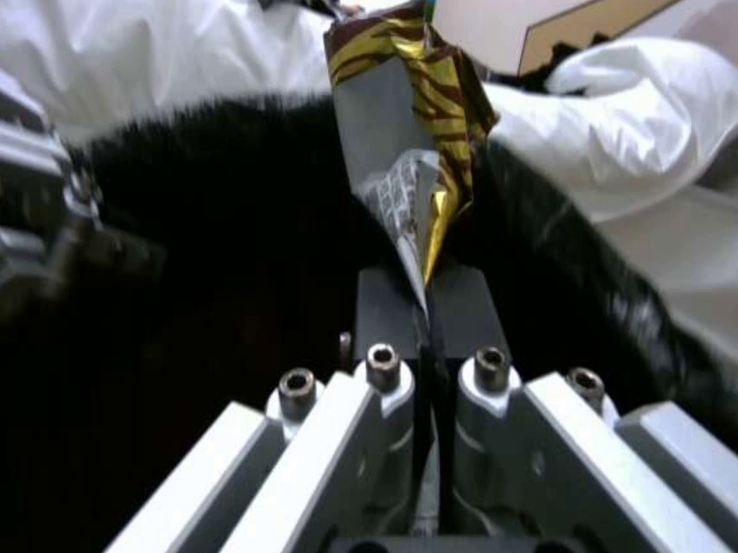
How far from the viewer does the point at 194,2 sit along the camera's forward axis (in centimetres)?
50.0

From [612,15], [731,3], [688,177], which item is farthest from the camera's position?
[612,15]

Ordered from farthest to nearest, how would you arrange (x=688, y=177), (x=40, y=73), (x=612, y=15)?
(x=612, y=15) → (x=688, y=177) → (x=40, y=73)

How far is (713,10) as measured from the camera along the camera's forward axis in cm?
113.7

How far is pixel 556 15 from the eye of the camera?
2.03m

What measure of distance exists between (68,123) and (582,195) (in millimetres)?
651

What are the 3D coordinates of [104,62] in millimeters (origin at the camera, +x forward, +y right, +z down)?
(473, -298, -180)

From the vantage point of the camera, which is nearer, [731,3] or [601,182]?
[601,182]

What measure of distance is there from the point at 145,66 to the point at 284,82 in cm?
15.5

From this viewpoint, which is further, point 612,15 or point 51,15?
point 612,15

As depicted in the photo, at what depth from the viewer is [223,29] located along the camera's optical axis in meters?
0.50

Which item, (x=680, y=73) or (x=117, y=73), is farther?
(x=680, y=73)

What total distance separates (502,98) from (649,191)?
9.59 inches

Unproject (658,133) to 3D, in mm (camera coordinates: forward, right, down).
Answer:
(609, 429, -159)

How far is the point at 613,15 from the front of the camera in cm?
157.7

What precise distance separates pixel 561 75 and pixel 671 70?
0.21m

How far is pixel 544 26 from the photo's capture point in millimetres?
2078

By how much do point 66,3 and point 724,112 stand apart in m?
0.92

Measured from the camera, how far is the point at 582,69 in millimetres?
813

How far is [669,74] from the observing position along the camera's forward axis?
679 millimetres

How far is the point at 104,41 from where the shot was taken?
0.47 m

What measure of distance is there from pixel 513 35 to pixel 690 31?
4.522 ft

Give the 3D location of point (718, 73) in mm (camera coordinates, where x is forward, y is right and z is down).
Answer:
(675, 580, -253)
